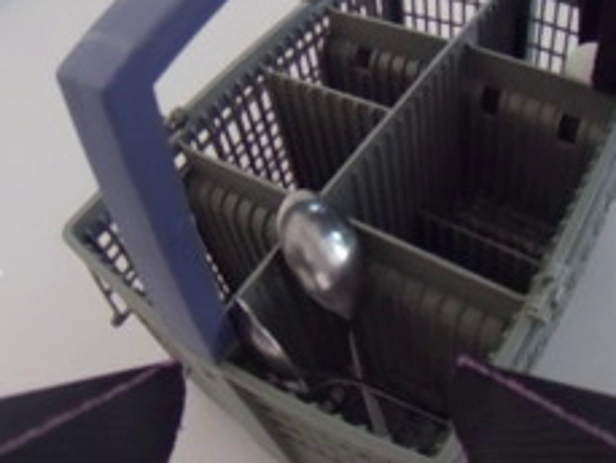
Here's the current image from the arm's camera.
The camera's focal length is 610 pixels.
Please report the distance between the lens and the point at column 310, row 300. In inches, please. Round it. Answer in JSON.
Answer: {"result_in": 8}
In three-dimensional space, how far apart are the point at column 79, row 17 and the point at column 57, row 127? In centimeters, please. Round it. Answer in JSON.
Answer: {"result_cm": 17}
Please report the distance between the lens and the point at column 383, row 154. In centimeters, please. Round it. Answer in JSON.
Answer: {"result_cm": 21}
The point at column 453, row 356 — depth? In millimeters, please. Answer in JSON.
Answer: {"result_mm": 192}
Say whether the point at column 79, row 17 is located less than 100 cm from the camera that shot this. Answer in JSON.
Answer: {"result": true}
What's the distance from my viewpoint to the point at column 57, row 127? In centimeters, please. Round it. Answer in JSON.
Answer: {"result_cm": 44}
